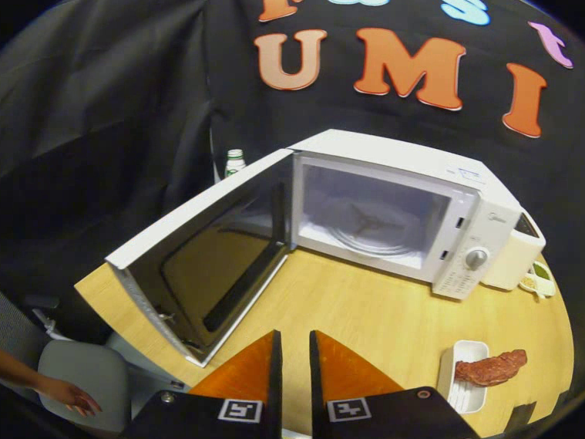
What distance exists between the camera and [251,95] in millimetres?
894

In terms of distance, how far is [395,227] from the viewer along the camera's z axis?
21.91 inches

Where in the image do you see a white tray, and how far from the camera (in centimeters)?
(460, 386), 21.5 centimeters

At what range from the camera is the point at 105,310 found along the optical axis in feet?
1.182

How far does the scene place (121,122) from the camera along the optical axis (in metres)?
0.666

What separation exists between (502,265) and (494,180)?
0.203 metres

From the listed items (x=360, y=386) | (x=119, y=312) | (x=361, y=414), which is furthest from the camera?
(x=119, y=312)

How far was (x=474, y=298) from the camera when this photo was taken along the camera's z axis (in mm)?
399

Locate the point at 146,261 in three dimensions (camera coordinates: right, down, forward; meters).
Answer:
(-0.114, 0.036, 0.172)

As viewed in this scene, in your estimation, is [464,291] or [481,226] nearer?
[481,226]

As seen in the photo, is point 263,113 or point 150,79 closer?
point 150,79

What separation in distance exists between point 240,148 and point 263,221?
80.4 cm

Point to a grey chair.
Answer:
(88,375)

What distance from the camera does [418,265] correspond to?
0.439m

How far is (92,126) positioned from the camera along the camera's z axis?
57.0 cm

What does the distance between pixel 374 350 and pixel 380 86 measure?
805 millimetres

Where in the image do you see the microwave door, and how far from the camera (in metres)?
(200, 267), 0.247 metres

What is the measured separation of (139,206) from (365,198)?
0.842 metres

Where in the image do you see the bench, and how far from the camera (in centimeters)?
(362,313), 39.4 centimeters

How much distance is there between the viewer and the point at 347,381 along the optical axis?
8.1cm

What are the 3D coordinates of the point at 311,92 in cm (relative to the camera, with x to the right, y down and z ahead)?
(6.7, -51.1, 78.5)
